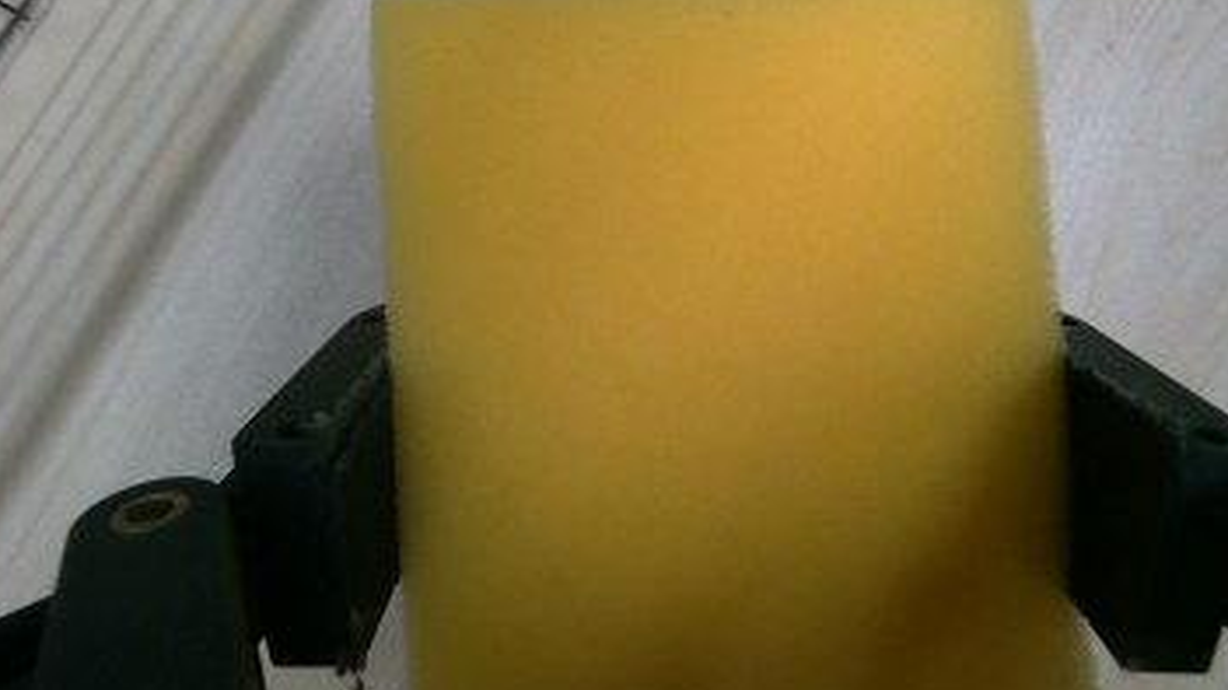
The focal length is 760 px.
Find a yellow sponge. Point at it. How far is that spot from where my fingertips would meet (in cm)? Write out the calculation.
Where the fingertips would meet: at (705, 341), depth: about 11.4 cm
Yellow sponge: at (725, 334), depth: about 7.6 cm
Forward = object depth - fingertip depth = 7.6 - 11.4 = -3.8 cm
Right of the fingertips: about -0.1 cm
Down from the fingertips: about -0.3 cm
Straight-line distance = sqrt(forward^2 + right^2 + down^2) = sqrt((-3.8)^2 + (-0.1)^2 + (-0.3)^2) = 3.8 cm
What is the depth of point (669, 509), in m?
0.076
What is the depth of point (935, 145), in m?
0.077
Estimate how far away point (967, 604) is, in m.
0.078
